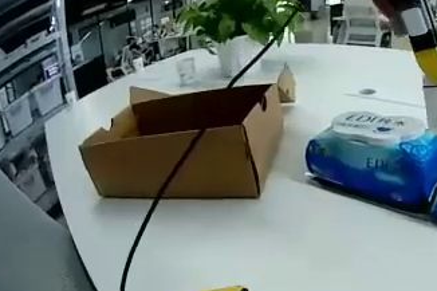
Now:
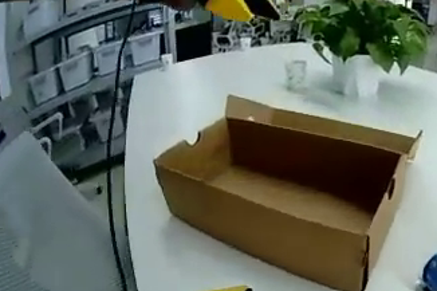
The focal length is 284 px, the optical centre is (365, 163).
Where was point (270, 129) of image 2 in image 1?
[166, 100]
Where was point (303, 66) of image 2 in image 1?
[192, 62]
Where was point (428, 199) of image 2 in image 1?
[310, 124]
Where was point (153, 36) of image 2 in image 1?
[53, 81]
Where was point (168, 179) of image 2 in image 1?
[92, 156]
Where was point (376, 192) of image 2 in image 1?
hidden
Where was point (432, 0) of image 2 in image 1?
out of view
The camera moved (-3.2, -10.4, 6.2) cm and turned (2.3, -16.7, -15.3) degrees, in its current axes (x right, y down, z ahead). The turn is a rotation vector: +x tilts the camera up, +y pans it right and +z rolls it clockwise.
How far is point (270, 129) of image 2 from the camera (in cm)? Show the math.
Same point in image 1: (166, 100)
Lens distortion: too large to triangulate
Estimated depth ≈ 39.3 cm
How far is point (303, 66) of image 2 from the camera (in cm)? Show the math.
Same point in image 1: (192, 62)
Lens distortion: too large to triangulate
Estimated depth ≈ 82.4 cm
